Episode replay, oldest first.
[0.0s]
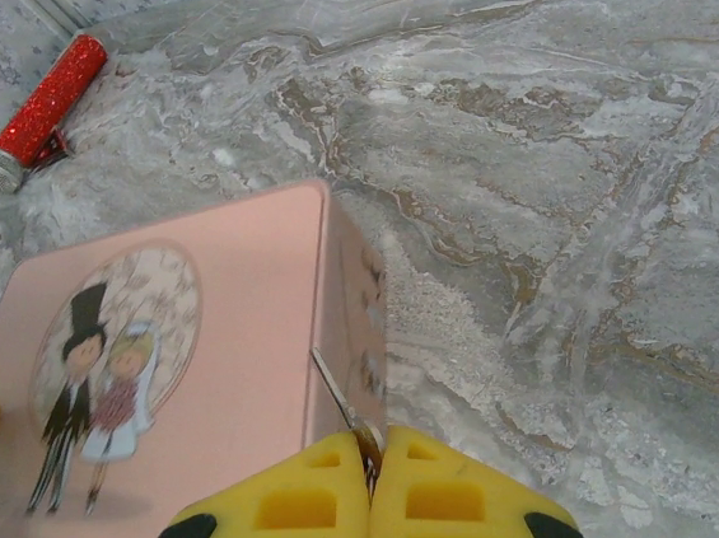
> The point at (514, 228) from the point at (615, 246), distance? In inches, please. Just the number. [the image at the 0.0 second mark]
2.2
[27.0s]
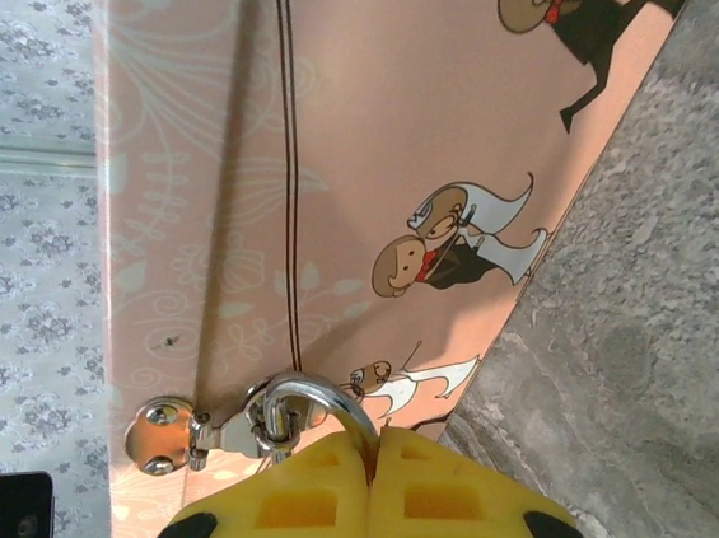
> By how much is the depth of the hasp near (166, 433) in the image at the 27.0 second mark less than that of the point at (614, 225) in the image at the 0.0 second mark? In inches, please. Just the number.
7.2
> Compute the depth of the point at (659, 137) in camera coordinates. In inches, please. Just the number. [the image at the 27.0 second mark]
3.3
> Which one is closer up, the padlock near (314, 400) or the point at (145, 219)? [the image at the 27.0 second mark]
point at (145, 219)
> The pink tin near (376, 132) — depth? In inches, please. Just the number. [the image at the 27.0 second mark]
2.7
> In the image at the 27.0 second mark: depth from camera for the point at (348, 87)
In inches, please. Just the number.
2.5
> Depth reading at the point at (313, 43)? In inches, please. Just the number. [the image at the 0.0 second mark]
18.4
